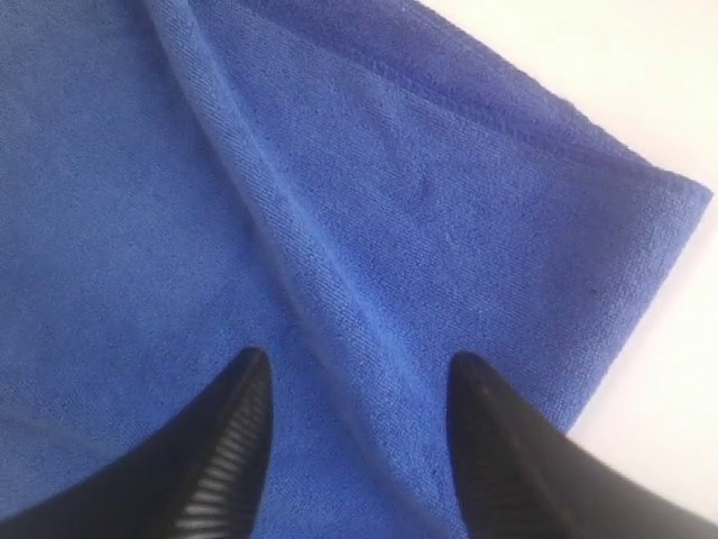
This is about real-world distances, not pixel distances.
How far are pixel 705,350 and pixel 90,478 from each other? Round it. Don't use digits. Nineteen centimetres.
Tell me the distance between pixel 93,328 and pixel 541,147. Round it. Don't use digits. Eighteen centimetres.
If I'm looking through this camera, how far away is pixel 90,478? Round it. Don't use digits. Seven centimetres.
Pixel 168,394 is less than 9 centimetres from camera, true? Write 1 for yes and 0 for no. 0
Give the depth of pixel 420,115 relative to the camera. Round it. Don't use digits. Twenty-one centimetres.
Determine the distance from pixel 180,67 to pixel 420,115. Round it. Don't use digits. Nine centimetres.
